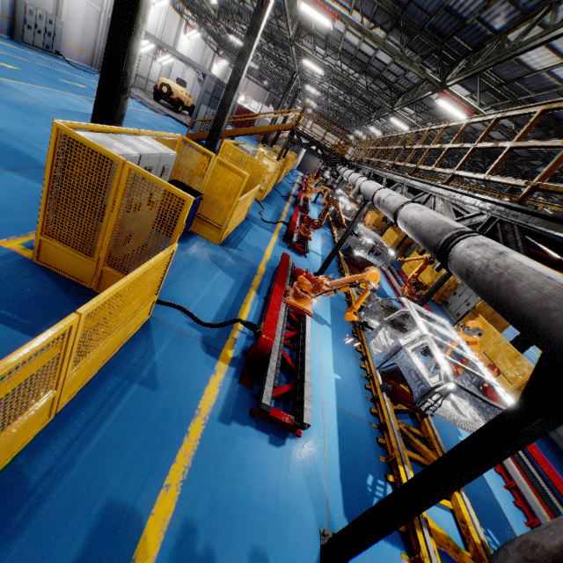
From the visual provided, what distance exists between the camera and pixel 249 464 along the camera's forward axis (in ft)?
12.0

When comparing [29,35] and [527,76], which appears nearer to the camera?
[527,76]

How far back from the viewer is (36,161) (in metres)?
7.12

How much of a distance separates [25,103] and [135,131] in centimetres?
847

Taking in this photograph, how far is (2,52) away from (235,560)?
2226 centimetres

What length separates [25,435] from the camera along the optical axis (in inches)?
104

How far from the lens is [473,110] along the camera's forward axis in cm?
1159

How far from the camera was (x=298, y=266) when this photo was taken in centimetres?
1041

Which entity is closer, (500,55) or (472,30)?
(500,55)

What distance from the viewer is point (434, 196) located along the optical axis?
5.18 m

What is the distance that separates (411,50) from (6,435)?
17.4 meters

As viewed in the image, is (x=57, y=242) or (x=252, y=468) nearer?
(x=252, y=468)

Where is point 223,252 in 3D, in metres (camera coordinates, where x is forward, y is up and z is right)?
(8.27, 0.87, -1.69)

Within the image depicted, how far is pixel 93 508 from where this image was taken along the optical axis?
2.62 metres

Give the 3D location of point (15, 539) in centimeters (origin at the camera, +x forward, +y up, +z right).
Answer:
(225, -207, -213)

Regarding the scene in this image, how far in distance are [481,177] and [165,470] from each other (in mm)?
5751

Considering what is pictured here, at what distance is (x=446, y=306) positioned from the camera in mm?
16391

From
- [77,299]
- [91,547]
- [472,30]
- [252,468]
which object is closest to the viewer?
[91,547]

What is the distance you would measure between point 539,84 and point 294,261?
1060 cm

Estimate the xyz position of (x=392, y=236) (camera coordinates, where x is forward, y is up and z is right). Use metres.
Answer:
(24.83, 4.00, 9.81)

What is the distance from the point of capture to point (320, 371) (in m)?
5.97

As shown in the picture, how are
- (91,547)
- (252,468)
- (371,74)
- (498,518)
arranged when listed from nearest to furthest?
(91,547)
(252,468)
(498,518)
(371,74)

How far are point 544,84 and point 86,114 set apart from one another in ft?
59.0
